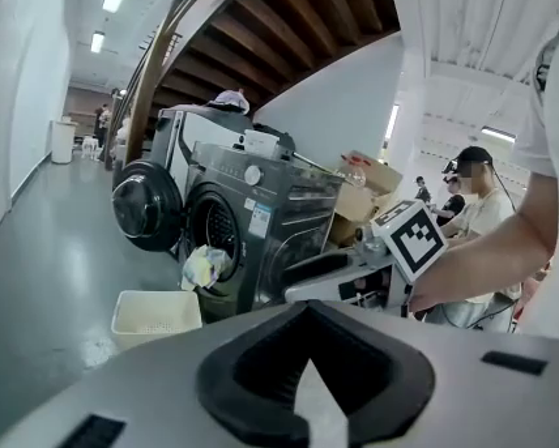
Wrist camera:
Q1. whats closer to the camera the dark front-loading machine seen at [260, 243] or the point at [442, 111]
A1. The dark front-loading machine seen at [260, 243].

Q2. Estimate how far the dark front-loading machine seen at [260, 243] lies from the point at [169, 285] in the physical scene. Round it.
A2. 0.8 m.

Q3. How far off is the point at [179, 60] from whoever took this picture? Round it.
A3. 1.3 m.

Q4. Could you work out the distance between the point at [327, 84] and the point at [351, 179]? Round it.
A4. 1.3 m.

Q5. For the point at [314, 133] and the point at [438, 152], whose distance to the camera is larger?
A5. The point at [438, 152].

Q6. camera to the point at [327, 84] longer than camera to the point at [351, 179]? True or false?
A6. True.

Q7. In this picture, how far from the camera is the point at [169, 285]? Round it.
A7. 1.1 m.

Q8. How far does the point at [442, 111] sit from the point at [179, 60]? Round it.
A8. 3.8 m.

